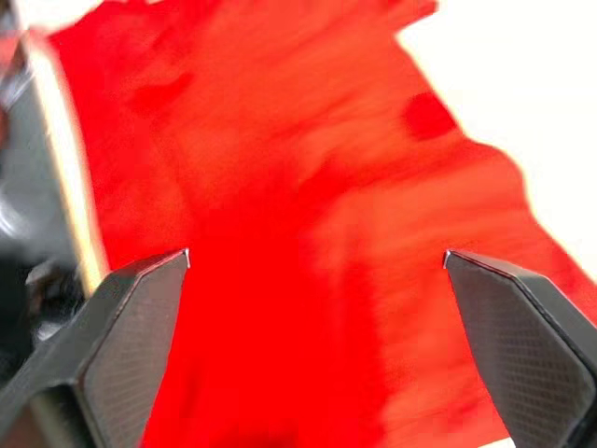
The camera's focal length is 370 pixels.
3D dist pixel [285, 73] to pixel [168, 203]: 5.1 inches
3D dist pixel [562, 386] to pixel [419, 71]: 9.7 inches
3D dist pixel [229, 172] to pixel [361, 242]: 3.8 inches
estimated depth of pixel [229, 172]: 9.3 inches
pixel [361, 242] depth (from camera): 7.9 inches
